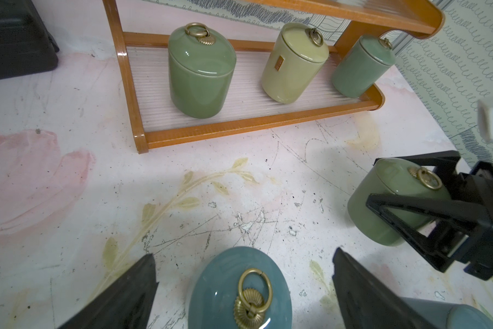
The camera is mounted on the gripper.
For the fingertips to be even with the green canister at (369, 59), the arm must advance 31.3 cm.
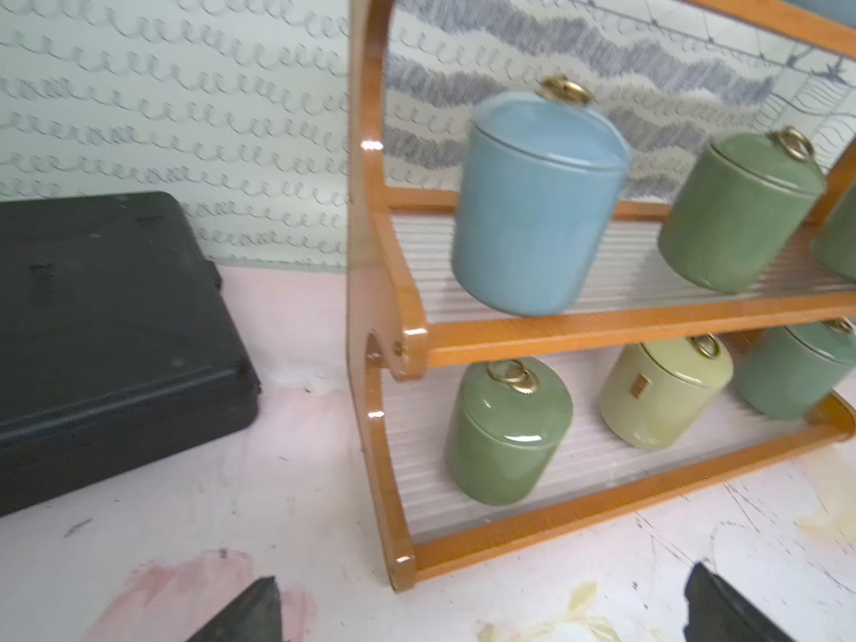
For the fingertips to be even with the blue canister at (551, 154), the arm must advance 11.7 cm.
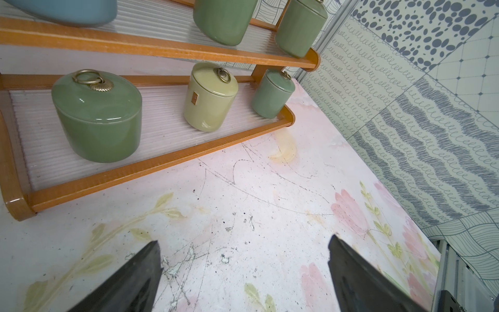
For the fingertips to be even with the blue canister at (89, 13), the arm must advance 9.8 cm.
